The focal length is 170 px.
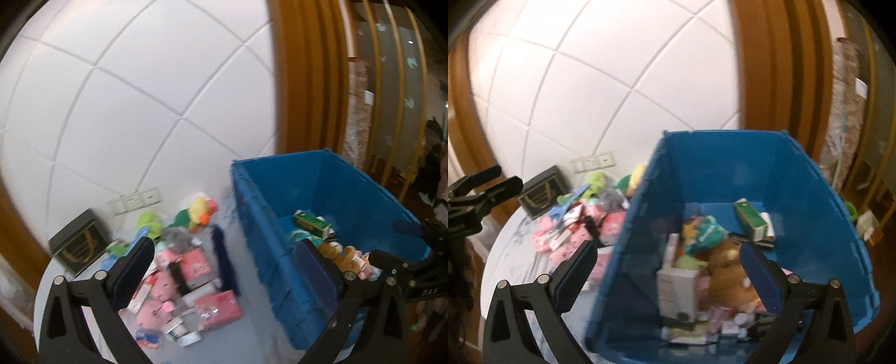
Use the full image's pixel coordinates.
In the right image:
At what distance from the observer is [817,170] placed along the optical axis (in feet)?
0.928

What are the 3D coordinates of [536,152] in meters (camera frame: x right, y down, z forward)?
(-0.750, -0.219, 0.749)

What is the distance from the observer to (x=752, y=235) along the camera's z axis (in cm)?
46.6

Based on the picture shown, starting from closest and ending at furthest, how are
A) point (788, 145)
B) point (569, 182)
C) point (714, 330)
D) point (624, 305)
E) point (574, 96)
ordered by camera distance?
point (624, 305) < point (714, 330) < point (788, 145) < point (574, 96) < point (569, 182)

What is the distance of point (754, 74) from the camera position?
47.0cm

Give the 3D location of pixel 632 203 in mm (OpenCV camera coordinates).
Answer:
(-61, 21, 295)

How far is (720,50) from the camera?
19.89 inches

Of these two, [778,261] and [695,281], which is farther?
[778,261]

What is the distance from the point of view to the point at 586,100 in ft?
2.035

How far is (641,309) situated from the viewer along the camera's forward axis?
24.2cm

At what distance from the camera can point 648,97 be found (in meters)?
0.641

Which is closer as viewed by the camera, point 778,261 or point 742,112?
point 778,261

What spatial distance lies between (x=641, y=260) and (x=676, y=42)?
0.730 meters

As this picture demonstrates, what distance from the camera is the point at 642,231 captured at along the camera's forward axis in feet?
0.930

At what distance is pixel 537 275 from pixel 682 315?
60.3cm

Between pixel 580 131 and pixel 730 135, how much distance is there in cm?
65.5

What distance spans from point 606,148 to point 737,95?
25.82 inches
